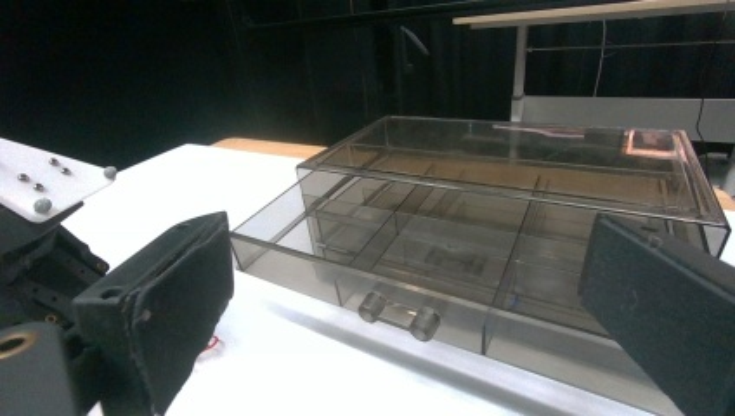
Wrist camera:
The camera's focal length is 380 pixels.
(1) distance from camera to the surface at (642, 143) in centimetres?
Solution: 25.6 centimeters
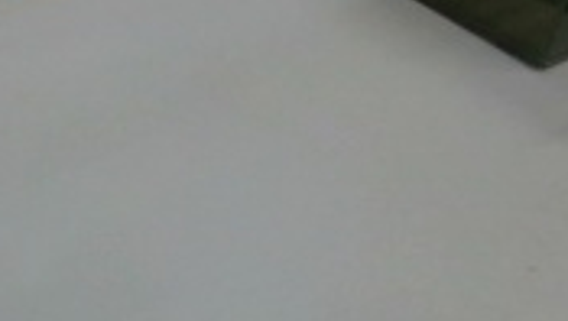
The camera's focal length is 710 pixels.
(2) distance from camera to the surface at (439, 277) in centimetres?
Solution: 25.8 centimeters
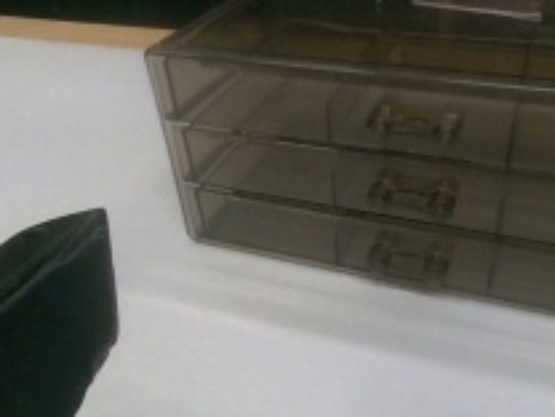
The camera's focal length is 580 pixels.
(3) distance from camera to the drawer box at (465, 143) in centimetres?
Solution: 21.3 centimeters
